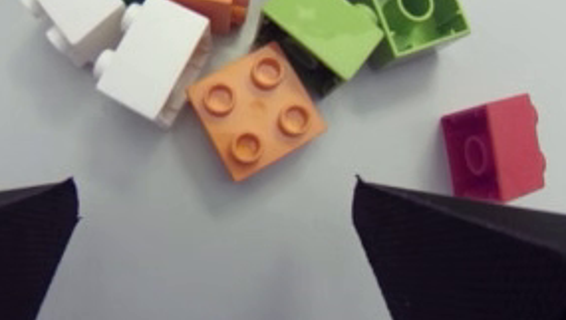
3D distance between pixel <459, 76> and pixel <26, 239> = 0.151 meters.
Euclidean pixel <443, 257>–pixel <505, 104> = 0.071 meters.
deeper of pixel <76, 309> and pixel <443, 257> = Pixel <76, 309>.
